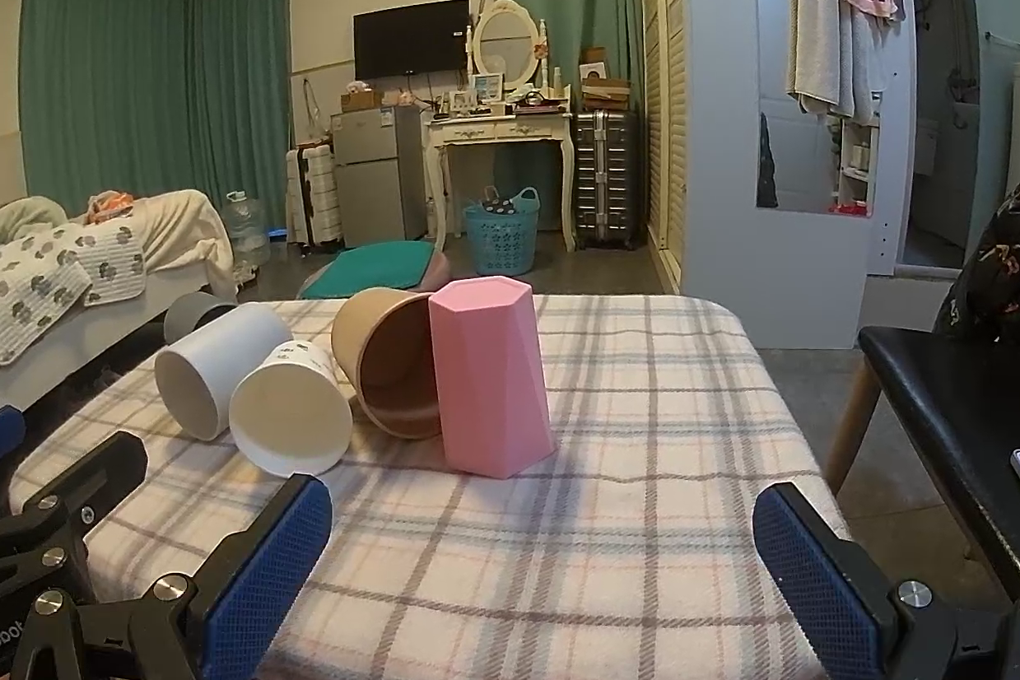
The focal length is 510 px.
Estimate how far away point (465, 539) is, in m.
0.223
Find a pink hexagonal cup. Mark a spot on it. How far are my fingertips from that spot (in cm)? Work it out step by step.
Where the fingertips would meet: at (549, 474), depth ≈ 12.9 cm
Pink hexagonal cup: at (483, 321), depth ≈ 23.9 cm
Forward = object depth - fingertip depth = 23.9 - 12.9 = 11.0 cm
Right of the fingertips ≈ -3.0 cm
Down from the fingertips ≈ -4.3 cm
Straight-line distance = √(forward² + right² + down²) = √(11.0² + (-3.0)² + (-4.3)²) = 12.2 cm
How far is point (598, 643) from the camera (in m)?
0.168
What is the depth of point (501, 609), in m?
0.185
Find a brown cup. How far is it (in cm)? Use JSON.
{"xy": [369, 333], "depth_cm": 26.4}
